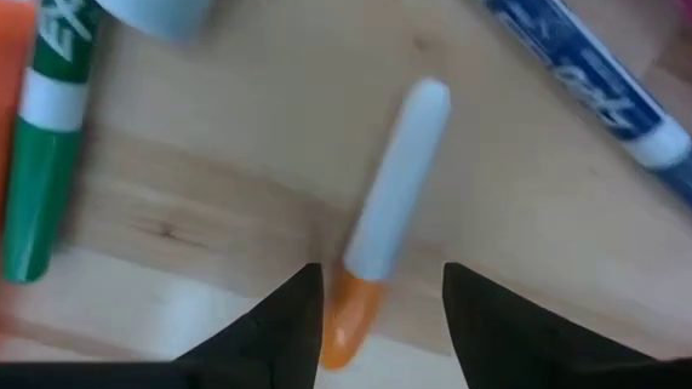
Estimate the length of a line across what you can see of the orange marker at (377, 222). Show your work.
Actual span: about 1.2 cm
Opposite edges: (360, 216), (404, 232)
Apparent span = sqrt((404 - 360)^2 + (232 - 216)^2) = 47 px
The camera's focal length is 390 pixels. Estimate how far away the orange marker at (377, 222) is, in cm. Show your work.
Distance from the camera = focal length * actual span / apparent span = 390 * 1.2 / 47 = 10.0 cm
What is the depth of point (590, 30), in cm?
8.2
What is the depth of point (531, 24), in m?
0.079
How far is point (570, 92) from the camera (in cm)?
8.6
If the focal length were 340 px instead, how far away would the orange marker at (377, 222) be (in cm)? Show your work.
Distance from the camera = focal length * actual span / apparent span = 340 * 1.2 / 47 = 8.7 cm
